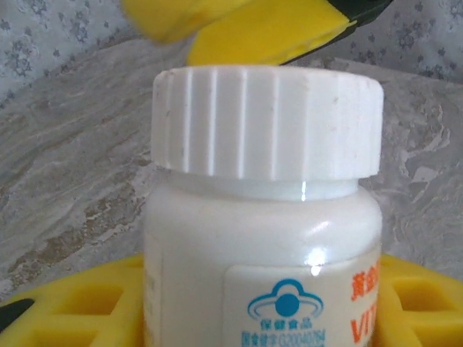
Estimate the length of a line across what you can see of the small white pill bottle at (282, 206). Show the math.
Real span ~ 3.7 cm
Endpoints: (147, 206), (378, 207)
Apparent span = sqrt((378 - 147)**2 + (207 - 206)**2) = 231 px
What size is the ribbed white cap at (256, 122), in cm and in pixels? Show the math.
Real span ~ 3.7 cm
Endpoints: (152, 118), (381, 128)
Apparent span = sqrt((381 - 152)**2 + (128 - 118)**2) = 229 px
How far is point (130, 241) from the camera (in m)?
0.297
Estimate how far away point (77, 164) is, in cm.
36.4
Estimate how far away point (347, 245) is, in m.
0.048
